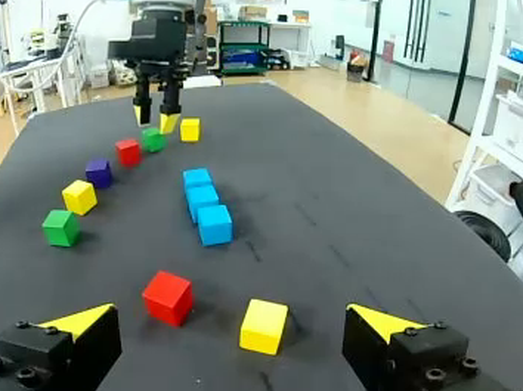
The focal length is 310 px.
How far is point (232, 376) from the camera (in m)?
0.209
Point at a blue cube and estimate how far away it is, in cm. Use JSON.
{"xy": [214, 226], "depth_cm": 31.3}
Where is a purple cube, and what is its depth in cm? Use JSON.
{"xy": [96, 170], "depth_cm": 39.1}
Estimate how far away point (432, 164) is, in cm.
210.5
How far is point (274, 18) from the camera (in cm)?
417.9
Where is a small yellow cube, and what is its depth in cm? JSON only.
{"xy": [192, 123], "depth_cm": 52.3}
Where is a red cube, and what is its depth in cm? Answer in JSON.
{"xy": [169, 298], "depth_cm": 23.3}
